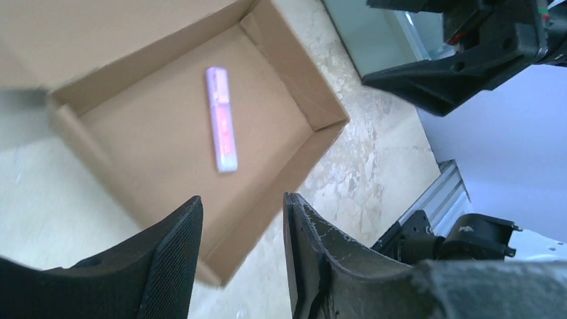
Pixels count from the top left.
Q1. The lid lands on which side, left or right, if the image is flipped side-to-side?
[A] left [B] right
A1. B

Q2. Which side of the image centre has room free of the lid, left or right?
[A] left [B] right
A2. B

